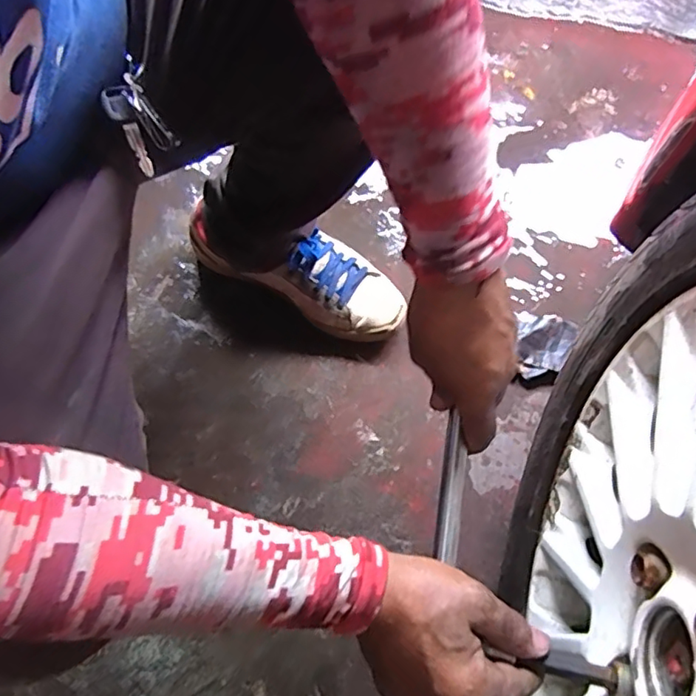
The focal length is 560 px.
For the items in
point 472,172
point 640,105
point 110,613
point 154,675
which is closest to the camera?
point 110,613

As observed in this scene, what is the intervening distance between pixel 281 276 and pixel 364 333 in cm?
11.8

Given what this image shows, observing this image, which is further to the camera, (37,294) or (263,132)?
(263,132)

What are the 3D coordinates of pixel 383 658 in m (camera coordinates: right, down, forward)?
(0.022, 0.190, 0.344)

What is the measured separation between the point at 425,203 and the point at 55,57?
8.86 inches

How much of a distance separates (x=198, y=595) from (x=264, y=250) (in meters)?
0.377

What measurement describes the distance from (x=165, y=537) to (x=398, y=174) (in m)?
0.228

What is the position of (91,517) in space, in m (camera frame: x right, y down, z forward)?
(-0.125, 0.082, 0.273)

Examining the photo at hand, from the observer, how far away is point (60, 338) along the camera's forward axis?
353mm

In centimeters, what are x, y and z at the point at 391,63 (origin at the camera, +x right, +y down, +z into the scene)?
(2.1, -13.6, 26.8)

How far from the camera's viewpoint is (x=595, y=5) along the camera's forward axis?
0.994 meters

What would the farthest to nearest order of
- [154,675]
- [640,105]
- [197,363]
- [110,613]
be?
[640,105], [197,363], [154,675], [110,613]

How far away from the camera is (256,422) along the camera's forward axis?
64.8 cm

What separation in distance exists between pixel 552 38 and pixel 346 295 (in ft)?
2.080

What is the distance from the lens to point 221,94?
464 mm

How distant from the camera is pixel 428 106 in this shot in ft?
0.918

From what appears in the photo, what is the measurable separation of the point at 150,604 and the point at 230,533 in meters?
0.052

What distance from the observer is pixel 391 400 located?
65.9 centimetres

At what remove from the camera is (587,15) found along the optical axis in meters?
0.982

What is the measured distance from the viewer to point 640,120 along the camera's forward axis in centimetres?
85.6

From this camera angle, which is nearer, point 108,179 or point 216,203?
point 108,179

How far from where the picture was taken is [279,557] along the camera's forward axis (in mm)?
312

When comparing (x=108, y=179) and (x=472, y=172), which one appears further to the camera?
(x=108, y=179)
